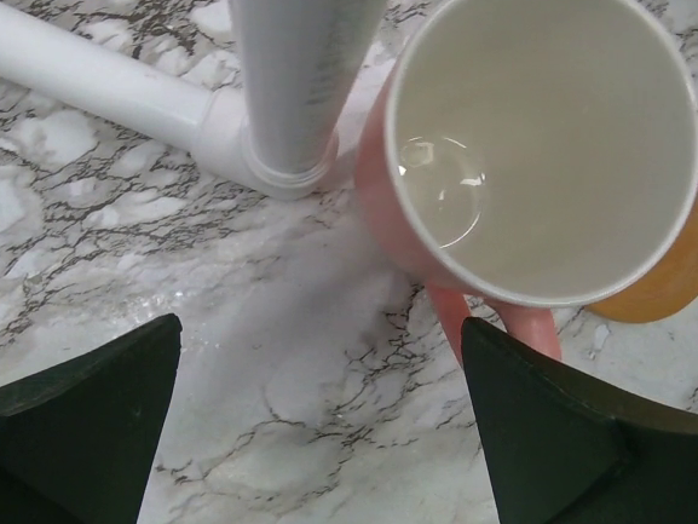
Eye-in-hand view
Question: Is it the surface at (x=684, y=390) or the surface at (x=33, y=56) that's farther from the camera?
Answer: The surface at (x=684, y=390)

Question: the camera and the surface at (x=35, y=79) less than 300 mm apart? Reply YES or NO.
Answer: YES

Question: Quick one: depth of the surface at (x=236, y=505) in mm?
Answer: Approx. 204 mm

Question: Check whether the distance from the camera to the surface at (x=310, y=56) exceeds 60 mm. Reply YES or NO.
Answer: YES

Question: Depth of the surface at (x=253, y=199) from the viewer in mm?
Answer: Approx. 205 mm

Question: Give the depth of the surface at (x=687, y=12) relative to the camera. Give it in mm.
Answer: Approx. 233 mm

